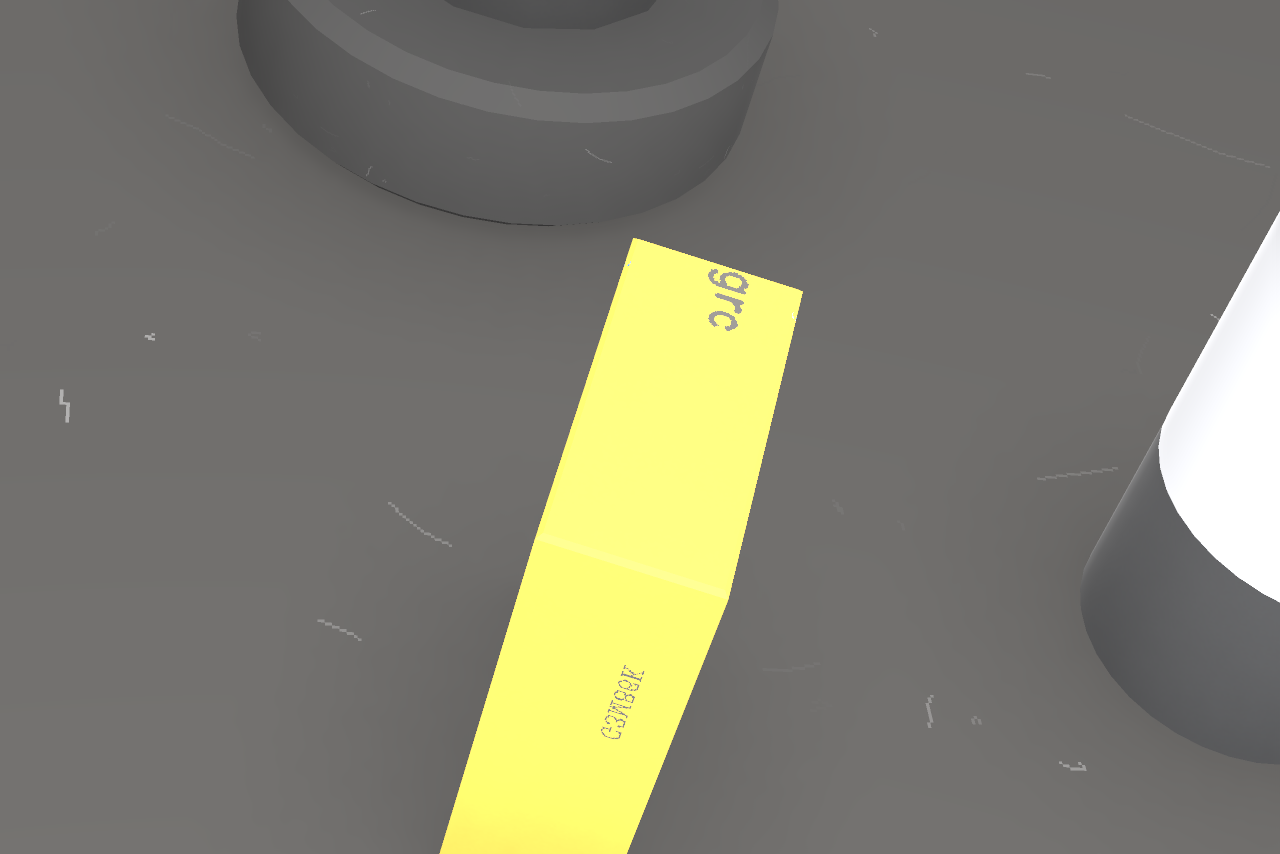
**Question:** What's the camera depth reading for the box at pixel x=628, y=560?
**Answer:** Close to 13.1 in.

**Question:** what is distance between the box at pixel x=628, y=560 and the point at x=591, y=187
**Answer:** Approximately 6.8 in.

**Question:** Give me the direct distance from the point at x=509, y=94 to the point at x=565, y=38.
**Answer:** Somewhere around 0.9 in.

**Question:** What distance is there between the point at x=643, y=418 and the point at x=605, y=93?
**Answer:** The distance is about 5.7 in.

